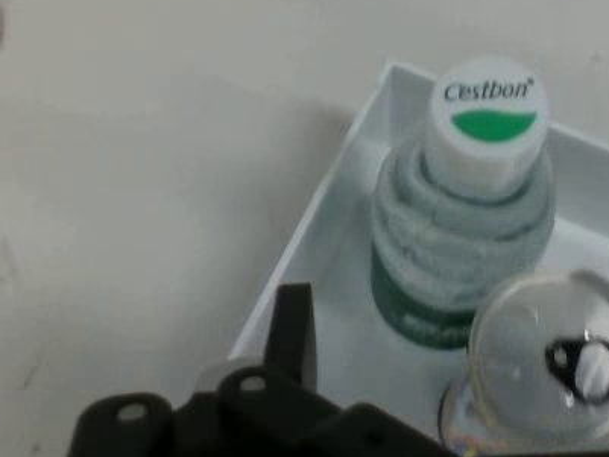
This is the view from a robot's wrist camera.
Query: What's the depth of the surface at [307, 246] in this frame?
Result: 34.8 centimetres
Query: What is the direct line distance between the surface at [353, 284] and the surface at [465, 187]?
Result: 16.3 centimetres
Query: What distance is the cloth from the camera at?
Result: I can't find the cloth in this picture.
